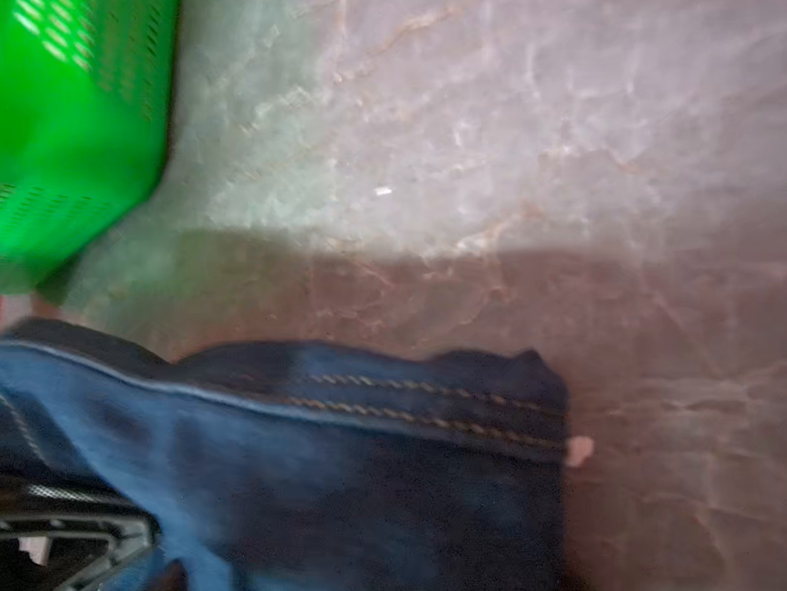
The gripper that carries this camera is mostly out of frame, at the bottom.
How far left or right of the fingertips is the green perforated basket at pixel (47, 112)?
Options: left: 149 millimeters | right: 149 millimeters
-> left: 149 millimeters
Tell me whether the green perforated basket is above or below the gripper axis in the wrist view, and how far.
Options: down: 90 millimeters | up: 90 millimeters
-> up: 90 millimeters
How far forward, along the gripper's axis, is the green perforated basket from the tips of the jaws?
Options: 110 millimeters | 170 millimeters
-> 170 millimeters
